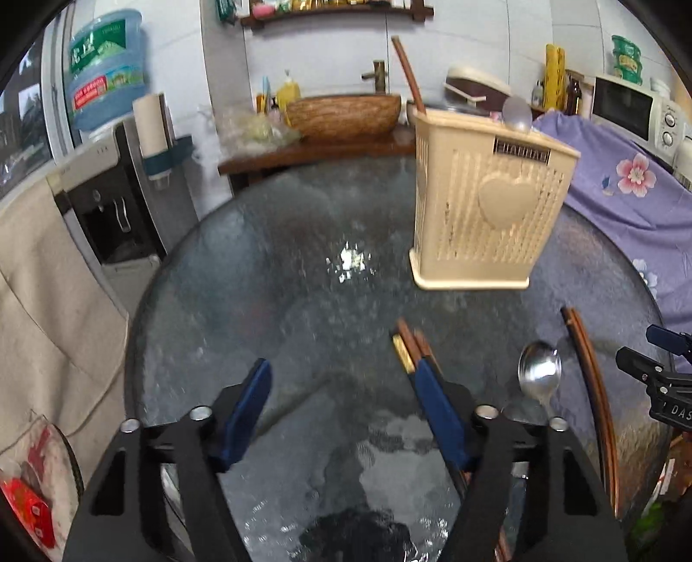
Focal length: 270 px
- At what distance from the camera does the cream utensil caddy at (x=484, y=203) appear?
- Close to 180mm.
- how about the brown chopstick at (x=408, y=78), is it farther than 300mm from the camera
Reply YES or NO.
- NO.
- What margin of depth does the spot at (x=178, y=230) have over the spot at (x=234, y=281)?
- That's about 464mm.
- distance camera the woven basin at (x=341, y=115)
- 628mm.
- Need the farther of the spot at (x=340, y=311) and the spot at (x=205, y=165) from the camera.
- The spot at (x=205, y=165), by depth.
